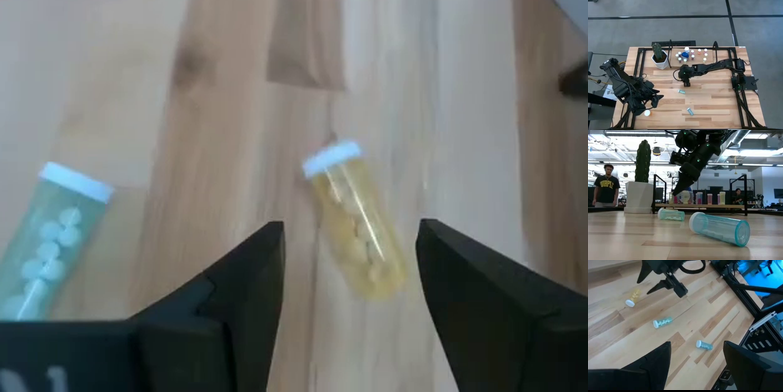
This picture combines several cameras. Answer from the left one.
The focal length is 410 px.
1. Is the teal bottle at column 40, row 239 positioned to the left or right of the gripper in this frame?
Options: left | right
left
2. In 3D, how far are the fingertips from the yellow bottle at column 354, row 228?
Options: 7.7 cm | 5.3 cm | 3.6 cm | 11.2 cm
7.7 cm
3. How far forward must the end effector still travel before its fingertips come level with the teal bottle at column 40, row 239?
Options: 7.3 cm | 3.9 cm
3.9 cm
